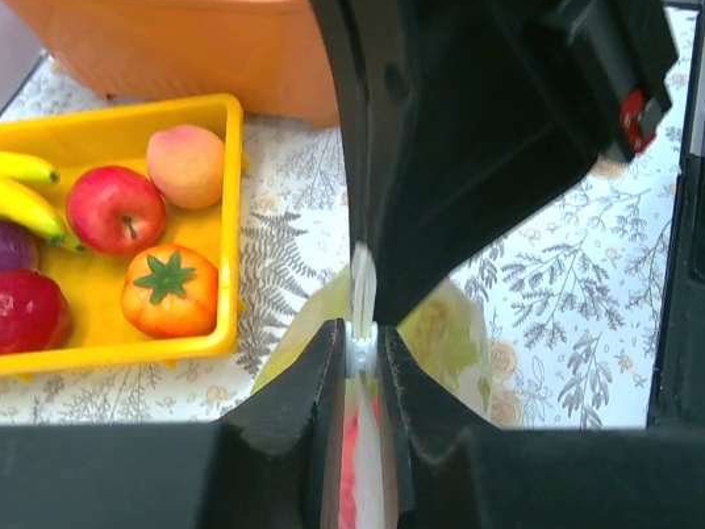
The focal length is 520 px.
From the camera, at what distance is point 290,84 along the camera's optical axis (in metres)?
0.467

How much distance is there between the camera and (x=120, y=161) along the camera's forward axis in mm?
525

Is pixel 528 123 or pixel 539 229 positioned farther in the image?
pixel 539 229

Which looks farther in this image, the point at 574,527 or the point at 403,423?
the point at 403,423

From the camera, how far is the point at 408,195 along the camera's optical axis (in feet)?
0.436

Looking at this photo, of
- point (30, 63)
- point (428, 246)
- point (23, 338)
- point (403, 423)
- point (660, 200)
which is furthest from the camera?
point (30, 63)

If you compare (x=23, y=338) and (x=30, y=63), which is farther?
(x=30, y=63)

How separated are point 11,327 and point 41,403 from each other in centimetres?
7.7

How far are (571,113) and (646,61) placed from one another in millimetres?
19

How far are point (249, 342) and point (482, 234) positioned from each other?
0.319m

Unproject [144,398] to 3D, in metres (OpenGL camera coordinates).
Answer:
(-0.170, -0.109, -0.422)

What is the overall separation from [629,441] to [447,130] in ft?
0.335

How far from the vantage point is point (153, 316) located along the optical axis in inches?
15.16

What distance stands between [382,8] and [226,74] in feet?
1.315

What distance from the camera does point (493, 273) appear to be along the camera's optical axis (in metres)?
0.440

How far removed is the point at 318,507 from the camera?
0.073 meters

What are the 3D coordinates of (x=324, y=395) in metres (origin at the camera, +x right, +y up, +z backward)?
(-0.005, -0.023, -0.092)

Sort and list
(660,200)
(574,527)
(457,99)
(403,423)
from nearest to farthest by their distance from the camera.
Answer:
(574,527) < (403,423) < (457,99) < (660,200)

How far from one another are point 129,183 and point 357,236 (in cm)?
34.9

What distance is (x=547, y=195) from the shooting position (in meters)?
0.143

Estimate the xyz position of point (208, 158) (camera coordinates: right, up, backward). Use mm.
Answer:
(-123, 91, -447)

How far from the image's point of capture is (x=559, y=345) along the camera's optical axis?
40.6cm

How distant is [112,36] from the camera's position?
45.3 cm
